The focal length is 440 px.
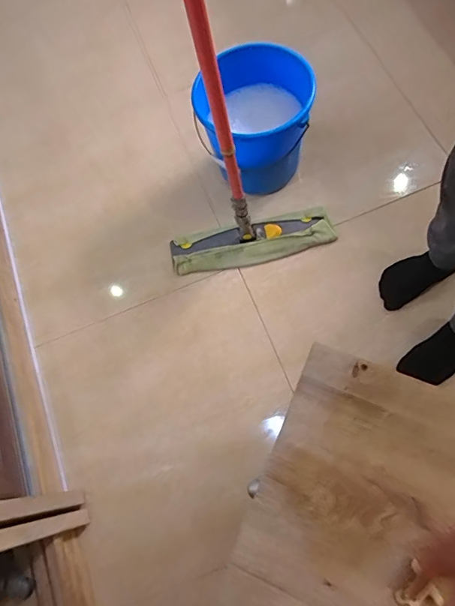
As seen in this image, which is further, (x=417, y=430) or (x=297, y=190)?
(x=297, y=190)

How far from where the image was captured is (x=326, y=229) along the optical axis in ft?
3.420

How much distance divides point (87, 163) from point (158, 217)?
0.975ft

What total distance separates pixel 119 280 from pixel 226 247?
10.94 inches

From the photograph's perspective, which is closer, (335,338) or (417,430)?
(417,430)

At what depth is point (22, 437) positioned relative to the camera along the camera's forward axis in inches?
33.68

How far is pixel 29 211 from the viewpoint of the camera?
1177mm

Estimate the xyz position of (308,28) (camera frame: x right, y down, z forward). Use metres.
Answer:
(0.254, -0.867, 1.372)

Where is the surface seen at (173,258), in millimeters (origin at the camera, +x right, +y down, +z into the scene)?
(-131, -109, 1063)

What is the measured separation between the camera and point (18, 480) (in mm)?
773

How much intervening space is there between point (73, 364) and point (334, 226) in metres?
0.699

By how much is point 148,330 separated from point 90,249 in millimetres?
284

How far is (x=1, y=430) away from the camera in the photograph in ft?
2.639

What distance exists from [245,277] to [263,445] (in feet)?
1.254

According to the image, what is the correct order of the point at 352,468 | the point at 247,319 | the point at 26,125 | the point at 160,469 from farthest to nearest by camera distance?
the point at 26,125, the point at 247,319, the point at 160,469, the point at 352,468

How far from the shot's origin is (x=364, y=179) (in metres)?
1.058

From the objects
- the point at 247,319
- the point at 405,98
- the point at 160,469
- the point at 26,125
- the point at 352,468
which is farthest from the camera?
the point at 26,125

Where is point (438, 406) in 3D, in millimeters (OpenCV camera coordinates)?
(274, 134, 564)

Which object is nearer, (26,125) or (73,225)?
(73,225)

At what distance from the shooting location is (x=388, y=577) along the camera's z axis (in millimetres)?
503

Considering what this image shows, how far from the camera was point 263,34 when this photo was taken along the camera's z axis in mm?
1416

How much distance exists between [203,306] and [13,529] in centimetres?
56.9

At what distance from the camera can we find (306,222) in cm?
104.4
